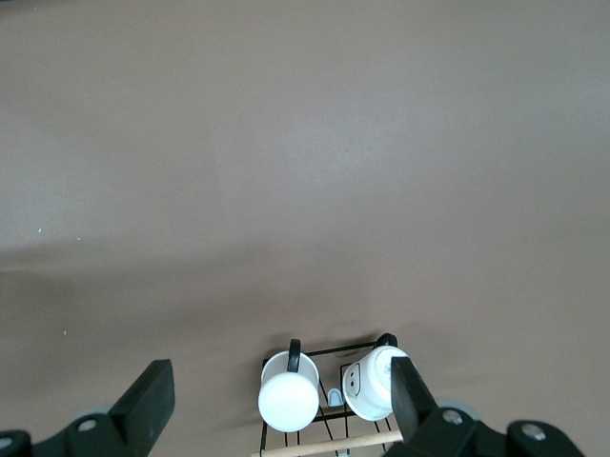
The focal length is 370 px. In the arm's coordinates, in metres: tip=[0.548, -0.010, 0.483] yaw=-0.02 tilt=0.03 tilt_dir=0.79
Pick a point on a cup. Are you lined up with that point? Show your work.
Cup: at (289, 399)
Spot straight below the gripper: (291, 240)
Error right in the picture ≈ -0.005 m
Error up in the picture ≈ -0.208 m
Picture right, in the arm's axes = (cos(yaw), sin(yaw)) = (cos(-0.02), sin(-0.02)) = (1.000, -0.020)
Picture up, in the arm's axes = (-sin(yaw), cos(yaw)) = (0.020, 1.000)
Move = error right × picture right + error up × picture up = -0.005 × (1.000, -0.020) + (-0.208) × (0.020, 1.000) = (-0.009, -0.208) m
New position = tip + move = (0.548, -0.010) + (-0.009, -0.208) = (0.539, -0.218) m
Length of the move = √((-0.009)² + (-0.208)²) = 0.208 m
Lined up (within 0.02 m)? 0.208 ≥ 0.02, so no
